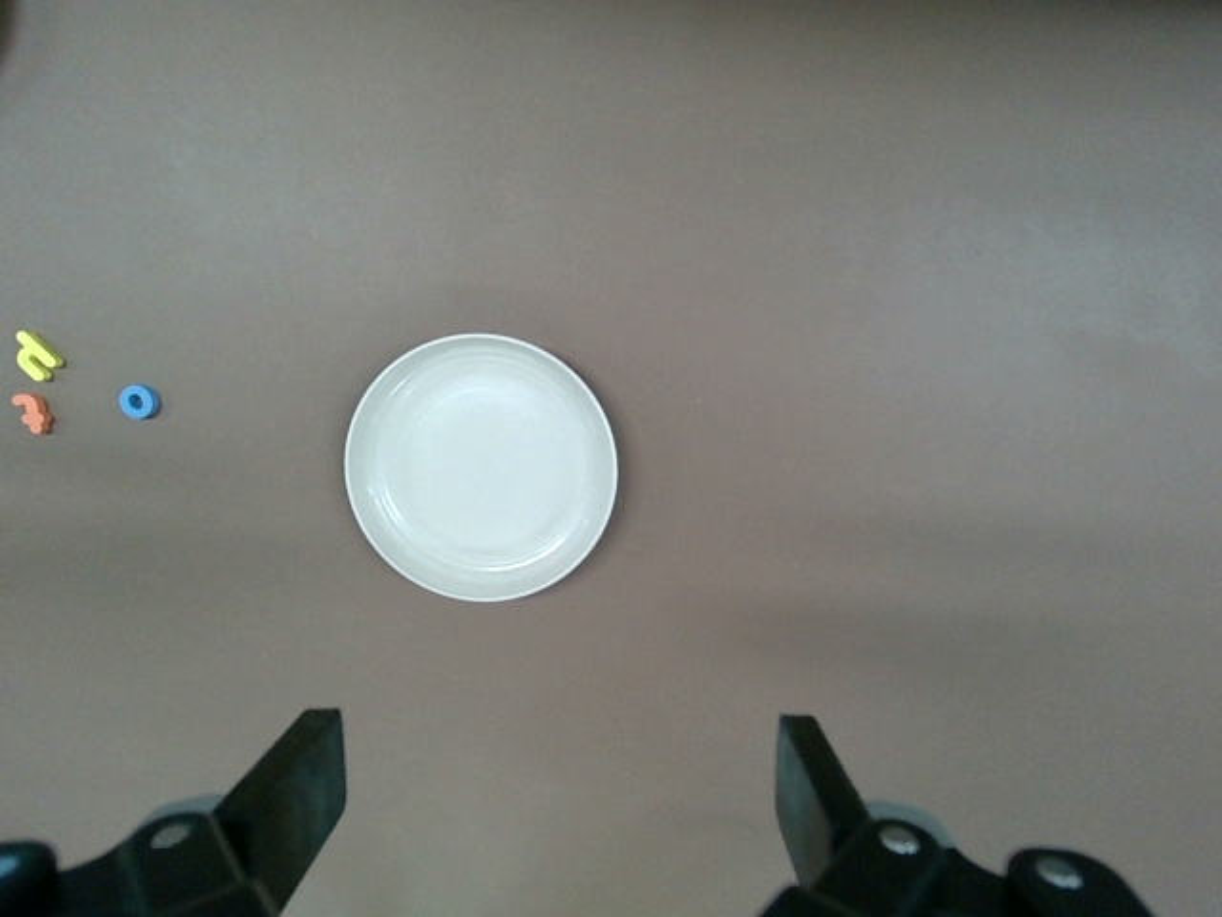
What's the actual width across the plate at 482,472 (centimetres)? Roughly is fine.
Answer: Roughly 20 cm.
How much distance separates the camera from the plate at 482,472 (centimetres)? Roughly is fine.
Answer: Roughly 55 cm.
